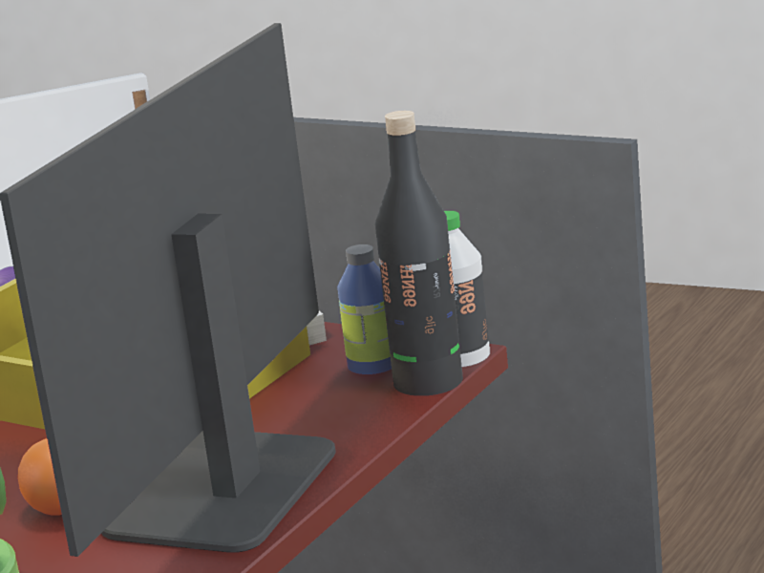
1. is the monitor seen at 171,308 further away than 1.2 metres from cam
Yes.
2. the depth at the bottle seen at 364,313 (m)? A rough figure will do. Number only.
2.0
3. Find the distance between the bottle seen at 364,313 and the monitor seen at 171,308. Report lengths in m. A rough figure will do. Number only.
0.4
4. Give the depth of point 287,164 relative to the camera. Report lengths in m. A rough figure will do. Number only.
1.9
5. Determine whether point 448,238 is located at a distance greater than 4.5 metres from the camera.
No.
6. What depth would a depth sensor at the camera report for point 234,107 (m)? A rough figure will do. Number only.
1.7
